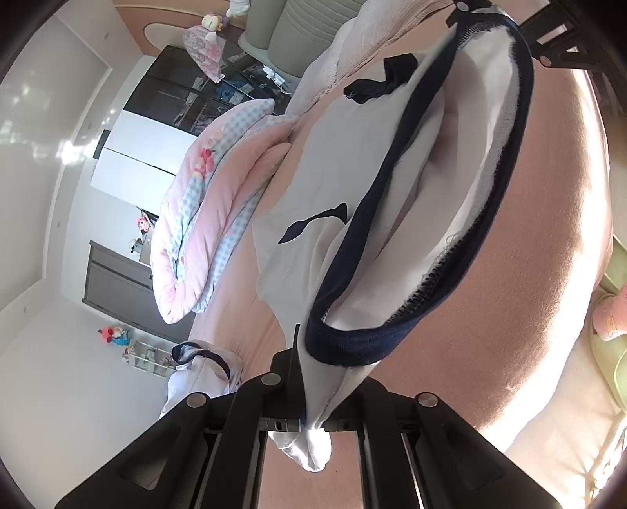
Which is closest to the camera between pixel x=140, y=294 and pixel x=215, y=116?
Pixel x=215, y=116.
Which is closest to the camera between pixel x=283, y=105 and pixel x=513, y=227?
Pixel x=513, y=227.
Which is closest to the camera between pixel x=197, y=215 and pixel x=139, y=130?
Pixel x=197, y=215.
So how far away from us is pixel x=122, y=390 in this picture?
1.7 m.
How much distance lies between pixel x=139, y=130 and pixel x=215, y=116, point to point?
0.7 m.
